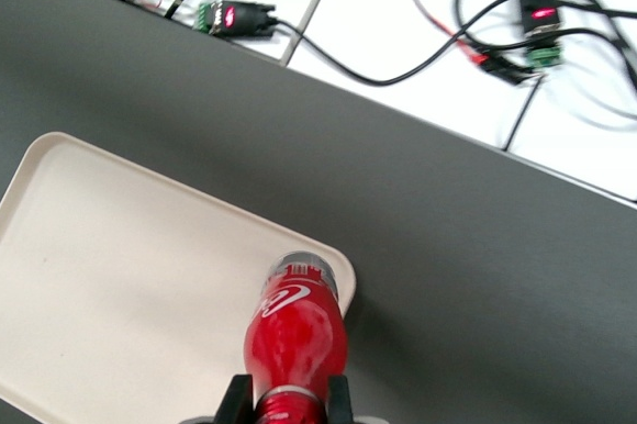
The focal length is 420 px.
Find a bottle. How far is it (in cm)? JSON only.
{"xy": [297, 336], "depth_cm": 16.8}
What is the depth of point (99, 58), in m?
0.467
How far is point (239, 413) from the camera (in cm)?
12.9
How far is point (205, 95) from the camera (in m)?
0.443
